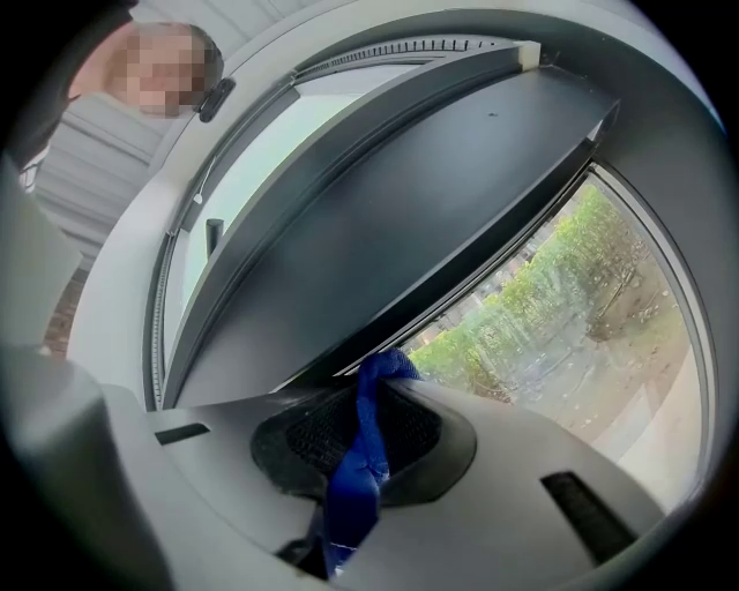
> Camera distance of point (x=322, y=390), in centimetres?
8 cm.
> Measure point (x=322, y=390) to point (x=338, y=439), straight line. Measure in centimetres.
3 cm.
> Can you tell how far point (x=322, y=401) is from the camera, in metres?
0.07 m.
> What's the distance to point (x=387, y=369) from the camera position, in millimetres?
102 mm.
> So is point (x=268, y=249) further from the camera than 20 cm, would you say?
Nope.
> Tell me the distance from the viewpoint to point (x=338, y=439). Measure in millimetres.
79 mm.
